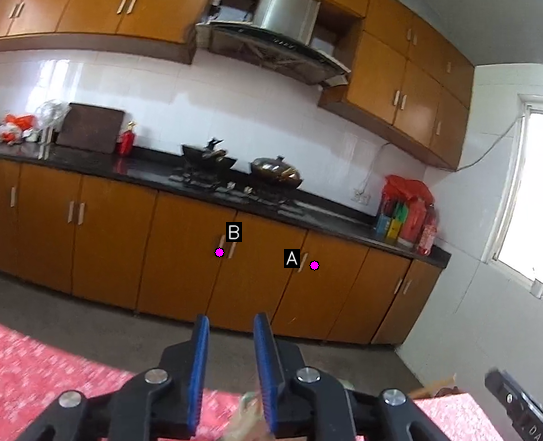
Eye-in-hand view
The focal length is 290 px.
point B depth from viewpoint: 4.5 feet
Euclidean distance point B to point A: 1.7 feet
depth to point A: 5.0 feet
